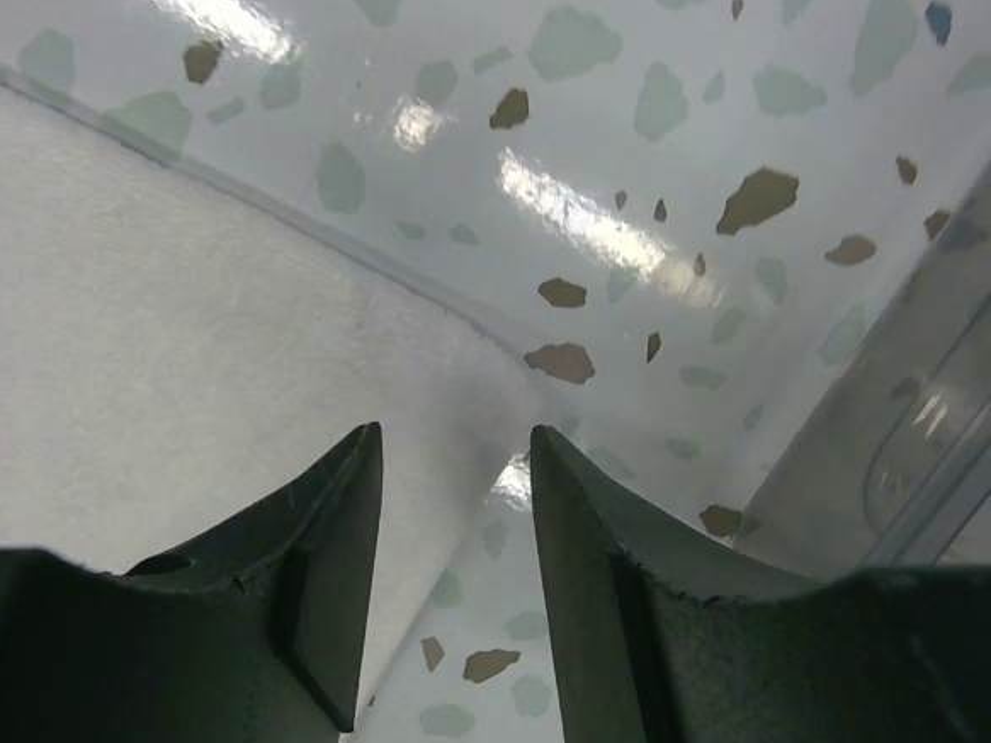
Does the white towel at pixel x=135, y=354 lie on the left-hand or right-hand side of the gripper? left
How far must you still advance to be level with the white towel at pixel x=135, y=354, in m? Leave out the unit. 0.044
